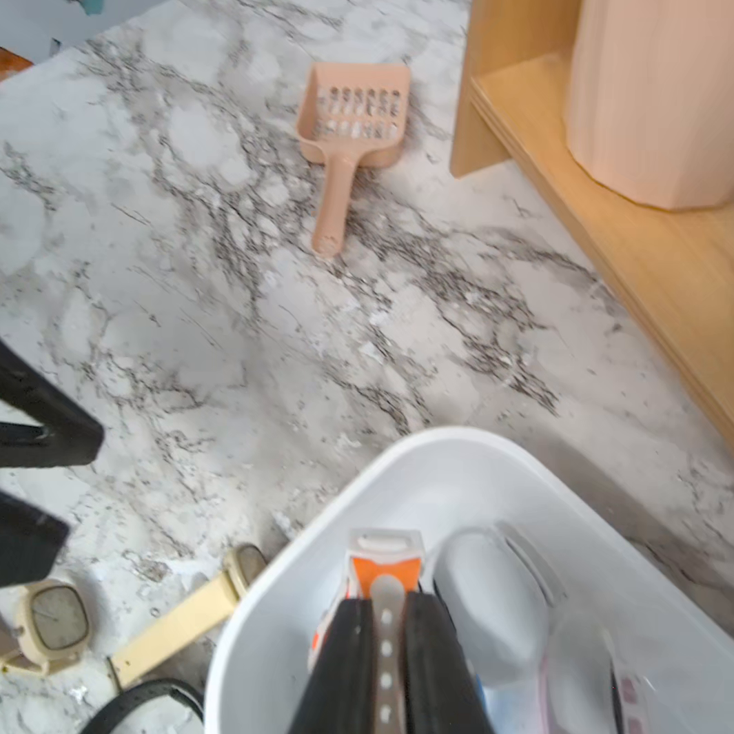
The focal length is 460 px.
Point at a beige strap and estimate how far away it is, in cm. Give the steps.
Position in the image: (213, 602)
Endpoints: (114, 673), (234, 587)
Span in the image = sqrt((234 - 114)^2 + (673 - 587)^2) = 148 px
True span: about 6.5 cm
Distance from the camera = focal length * true span / span in the image = 460 * 6.5 / 148 = 20.2 cm
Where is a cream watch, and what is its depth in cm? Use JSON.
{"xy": [47, 645], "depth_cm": 20.8}
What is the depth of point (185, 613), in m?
0.20
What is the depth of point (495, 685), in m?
0.22
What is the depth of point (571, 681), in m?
0.21
